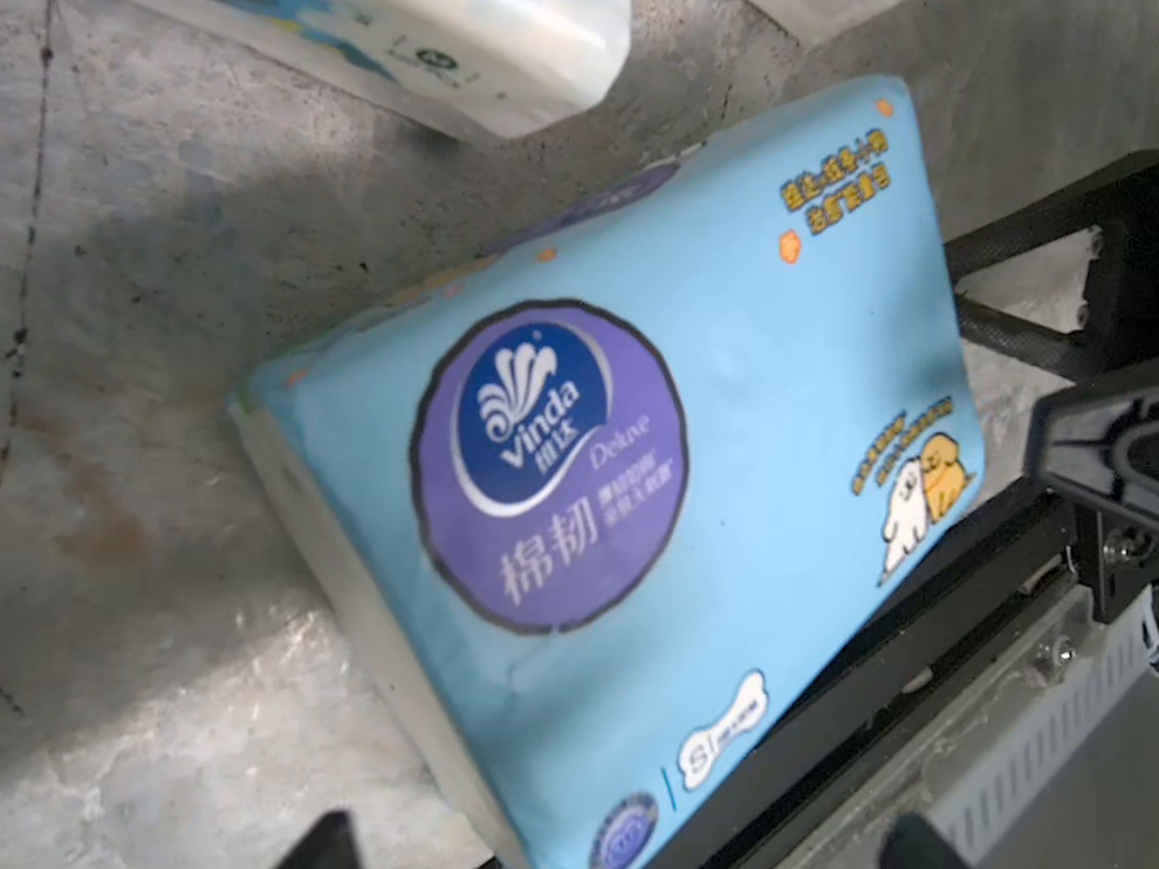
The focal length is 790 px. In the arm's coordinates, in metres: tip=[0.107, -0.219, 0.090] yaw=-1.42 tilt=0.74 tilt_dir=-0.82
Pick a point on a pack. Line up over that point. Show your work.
Pack: at (644, 500)
Spot straight below the gripper: (508, 740)
Gap right in the picture ≈ 0.025 m
Gap up in the picture ≈ 0.032 m
Picture right, in the arm's axes = (cos(yaw), sin(yaw)) = (cos(-1.42), sin(-1.42)) = (0.150, -0.989)
Picture up, in the arm's axes = (-sin(yaw), cos(yaw)) = (0.989, 0.150)
Move = gap right * picture right + gap up * picture up = 0.025 * (0.150, -0.989) + 0.032 * (0.989, 0.150) = (0.035, -0.020) m
New position = tip + move = (0.107, -0.219) + (0.035, -0.020) = (0.142, -0.239) m
Distance to move = sqrt(0.035^2 + (-0.020)^2) = 0.040 m
Lined up already (within 0.02 m)? 0.040 >= 0.02, so no
